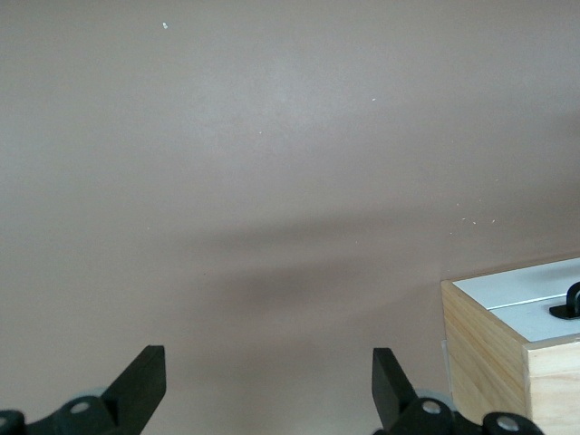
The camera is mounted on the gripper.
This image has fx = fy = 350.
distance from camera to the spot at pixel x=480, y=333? 45.9 cm, roughly.
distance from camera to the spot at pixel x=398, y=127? 51.5 cm, roughly.
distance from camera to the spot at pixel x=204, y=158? 51.6 cm, roughly.
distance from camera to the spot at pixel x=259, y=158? 51.8 cm, roughly.
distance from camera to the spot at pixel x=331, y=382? 59.1 cm, roughly.
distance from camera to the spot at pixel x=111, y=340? 56.6 cm, roughly.
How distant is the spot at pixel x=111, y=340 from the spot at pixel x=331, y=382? Close to 36.8 cm.
